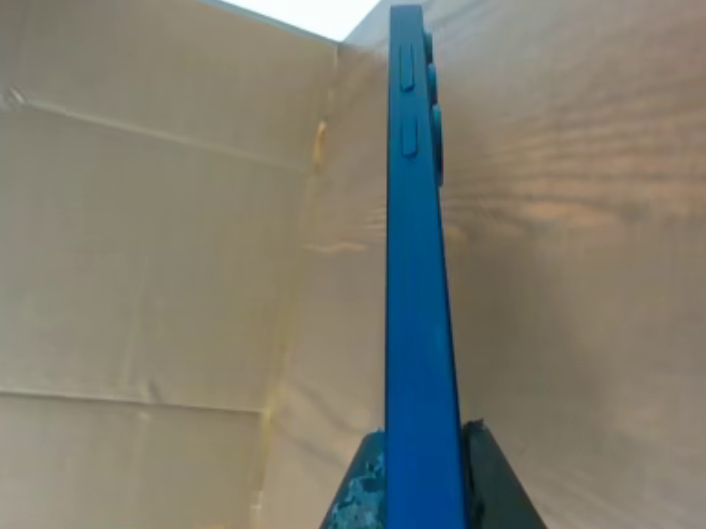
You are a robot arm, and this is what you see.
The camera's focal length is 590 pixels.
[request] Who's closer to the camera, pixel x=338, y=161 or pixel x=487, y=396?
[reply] pixel x=487, y=396
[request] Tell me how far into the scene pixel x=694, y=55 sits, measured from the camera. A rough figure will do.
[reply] roughly 11 inches
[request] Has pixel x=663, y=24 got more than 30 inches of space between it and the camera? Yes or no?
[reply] no
